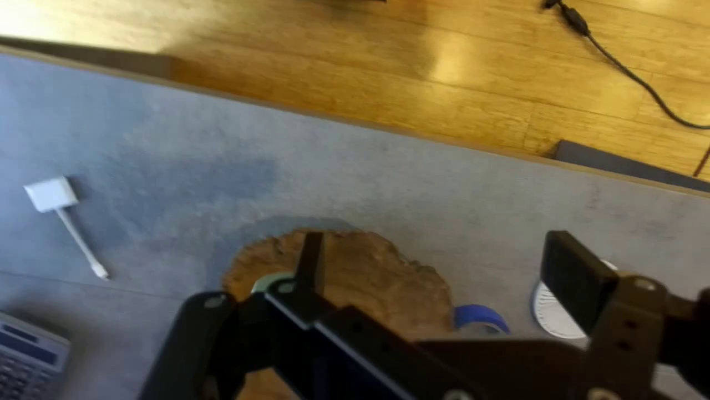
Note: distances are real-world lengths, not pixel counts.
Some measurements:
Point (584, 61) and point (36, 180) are 127.1 cm apart.
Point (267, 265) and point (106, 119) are 20.8 cm apart.
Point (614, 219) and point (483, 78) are 82.0 cm apart.
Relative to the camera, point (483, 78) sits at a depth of 116.1 cm.
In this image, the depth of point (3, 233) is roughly 41.7 cm.
